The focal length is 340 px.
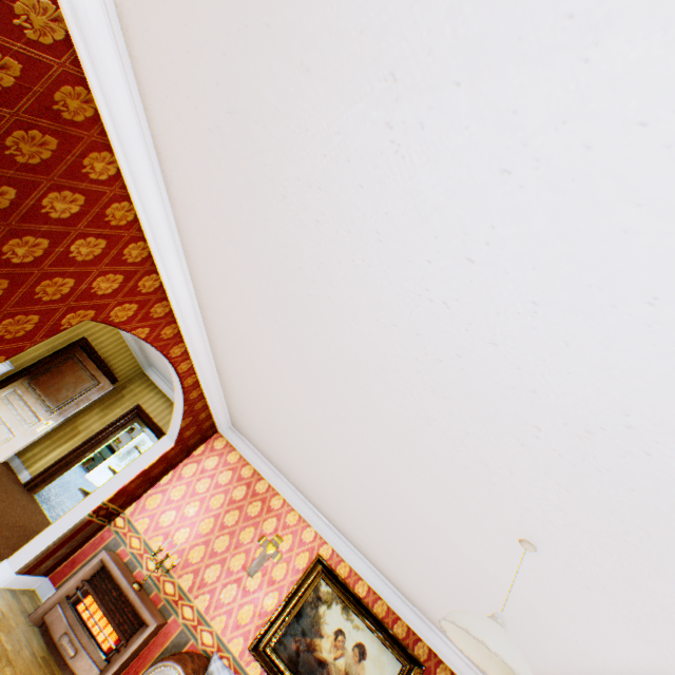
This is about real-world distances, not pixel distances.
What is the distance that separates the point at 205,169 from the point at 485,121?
5.51 feet

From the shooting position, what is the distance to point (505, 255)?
45.7 inches

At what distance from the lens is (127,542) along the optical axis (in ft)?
16.3

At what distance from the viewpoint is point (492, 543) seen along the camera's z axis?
7.74 ft

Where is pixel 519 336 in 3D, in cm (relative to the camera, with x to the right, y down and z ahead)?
(70, 0, 130)

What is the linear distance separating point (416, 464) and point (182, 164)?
2.58 metres

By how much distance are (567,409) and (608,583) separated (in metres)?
1.23

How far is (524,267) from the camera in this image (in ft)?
3.74

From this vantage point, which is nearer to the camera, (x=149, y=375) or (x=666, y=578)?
(x=666, y=578)

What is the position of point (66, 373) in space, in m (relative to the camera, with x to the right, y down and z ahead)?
(-5.11, 0.69, 6.38)

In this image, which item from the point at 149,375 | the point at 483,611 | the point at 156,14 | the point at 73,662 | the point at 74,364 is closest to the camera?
the point at 156,14

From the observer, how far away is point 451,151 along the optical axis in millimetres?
1083

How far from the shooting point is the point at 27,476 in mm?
6867

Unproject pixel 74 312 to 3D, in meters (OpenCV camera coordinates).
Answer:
(-2.09, -0.20, 2.68)

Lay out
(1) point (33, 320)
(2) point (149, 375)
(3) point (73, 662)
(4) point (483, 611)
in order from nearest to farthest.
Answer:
(1) point (33, 320) < (4) point (483, 611) < (3) point (73, 662) < (2) point (149, 375)

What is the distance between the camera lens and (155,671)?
10.5 ft

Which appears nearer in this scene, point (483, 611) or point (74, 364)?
point (483, 611)

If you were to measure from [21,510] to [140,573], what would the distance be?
2905mm

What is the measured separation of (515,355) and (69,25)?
2705 millimetres

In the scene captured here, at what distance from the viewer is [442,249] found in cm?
131

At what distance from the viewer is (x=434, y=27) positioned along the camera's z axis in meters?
0.93

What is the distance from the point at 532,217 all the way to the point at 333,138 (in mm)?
803

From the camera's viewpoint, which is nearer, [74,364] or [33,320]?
[33,320]
